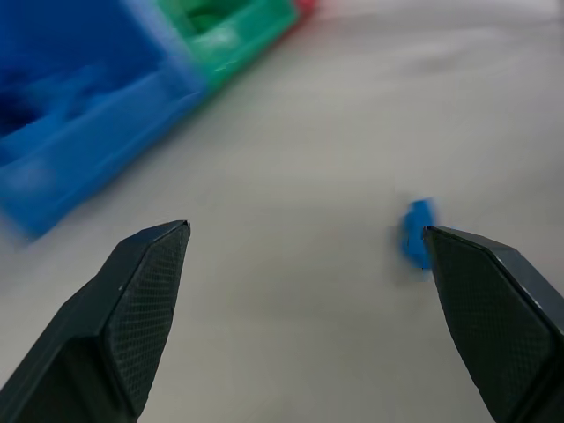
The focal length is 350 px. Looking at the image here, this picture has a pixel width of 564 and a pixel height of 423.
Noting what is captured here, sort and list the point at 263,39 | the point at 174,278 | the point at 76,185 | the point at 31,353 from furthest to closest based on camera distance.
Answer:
1. the point at 263,39
2. the point at 76,185
3. the point at 174,278
4. the point at 31,353

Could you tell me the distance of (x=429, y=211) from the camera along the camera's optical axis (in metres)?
0.164

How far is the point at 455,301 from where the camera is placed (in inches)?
3.24

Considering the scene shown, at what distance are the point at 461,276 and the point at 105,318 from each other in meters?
0.074

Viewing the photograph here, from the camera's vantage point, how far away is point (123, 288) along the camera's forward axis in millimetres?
62

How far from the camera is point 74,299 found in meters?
0.061

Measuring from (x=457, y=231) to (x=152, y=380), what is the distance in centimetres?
8.1

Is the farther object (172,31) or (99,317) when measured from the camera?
(172,31)

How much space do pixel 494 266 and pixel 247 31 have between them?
0.724ft

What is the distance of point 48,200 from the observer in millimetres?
153

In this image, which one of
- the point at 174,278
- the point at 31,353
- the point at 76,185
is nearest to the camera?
the point at 31,353

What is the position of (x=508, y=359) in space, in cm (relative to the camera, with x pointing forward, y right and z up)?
(6.4, 4.2, -2.7)

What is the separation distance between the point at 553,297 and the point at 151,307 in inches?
3.01

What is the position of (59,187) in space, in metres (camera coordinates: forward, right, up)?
(0.155, -0.100, 0.012)

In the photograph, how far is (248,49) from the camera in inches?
9.16

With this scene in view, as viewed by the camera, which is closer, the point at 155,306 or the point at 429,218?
the point at 155,306

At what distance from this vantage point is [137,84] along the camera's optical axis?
0.175 metres

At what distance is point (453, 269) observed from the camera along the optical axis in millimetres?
83

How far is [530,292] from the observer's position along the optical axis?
62mm

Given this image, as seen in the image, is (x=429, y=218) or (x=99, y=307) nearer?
(x=99, y=307)

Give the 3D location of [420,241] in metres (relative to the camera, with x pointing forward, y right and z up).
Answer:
(0.154, 0.061, -0.012)

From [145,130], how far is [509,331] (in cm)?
17.1
